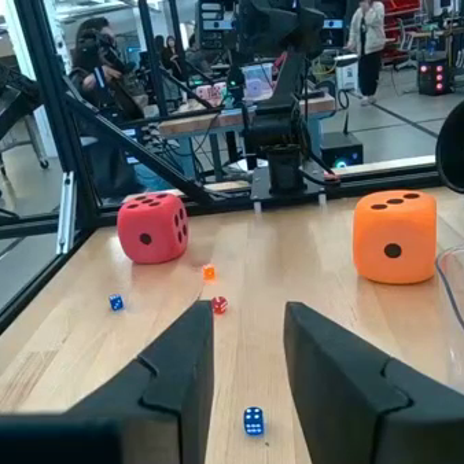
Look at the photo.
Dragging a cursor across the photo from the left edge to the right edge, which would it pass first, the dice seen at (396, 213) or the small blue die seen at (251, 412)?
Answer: the small blue die
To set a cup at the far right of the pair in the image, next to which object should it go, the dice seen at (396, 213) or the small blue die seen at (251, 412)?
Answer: the dice
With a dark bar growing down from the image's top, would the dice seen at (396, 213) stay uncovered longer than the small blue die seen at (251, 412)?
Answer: no
